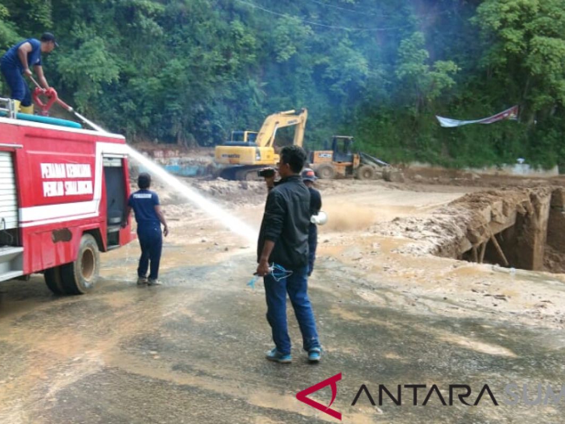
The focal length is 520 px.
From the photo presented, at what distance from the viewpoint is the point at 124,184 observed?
7.99 m

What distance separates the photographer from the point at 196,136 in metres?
30.0

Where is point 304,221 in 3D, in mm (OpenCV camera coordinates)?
(194, 86, 4558)

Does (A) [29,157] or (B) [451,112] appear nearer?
(A) [29,157]

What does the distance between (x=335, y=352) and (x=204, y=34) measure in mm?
28381

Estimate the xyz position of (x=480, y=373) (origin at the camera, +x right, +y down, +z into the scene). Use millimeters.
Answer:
(1706, 1398, 4522)

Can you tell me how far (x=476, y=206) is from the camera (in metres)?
15.7

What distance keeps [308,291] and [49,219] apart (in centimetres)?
354

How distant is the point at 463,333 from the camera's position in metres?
5.65

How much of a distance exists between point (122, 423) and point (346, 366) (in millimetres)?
1995

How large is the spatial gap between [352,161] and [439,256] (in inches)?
685

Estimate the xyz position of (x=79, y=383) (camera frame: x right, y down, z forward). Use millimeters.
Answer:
(-1598, 1346, 4074)

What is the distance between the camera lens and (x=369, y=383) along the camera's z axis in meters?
4.25

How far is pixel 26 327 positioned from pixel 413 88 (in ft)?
111

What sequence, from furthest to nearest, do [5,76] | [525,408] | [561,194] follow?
[561,194]
[5,76]
[525,408]

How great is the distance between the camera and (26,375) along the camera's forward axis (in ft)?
13.9

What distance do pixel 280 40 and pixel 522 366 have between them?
31251mm

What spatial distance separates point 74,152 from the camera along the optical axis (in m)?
6.51

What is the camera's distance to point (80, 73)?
23541mm

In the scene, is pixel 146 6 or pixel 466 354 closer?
pixel 466 354

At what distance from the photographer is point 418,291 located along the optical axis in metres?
7.67

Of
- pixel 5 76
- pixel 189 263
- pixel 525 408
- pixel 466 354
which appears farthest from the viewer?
pixel 189 263

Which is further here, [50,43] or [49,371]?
[50,43]
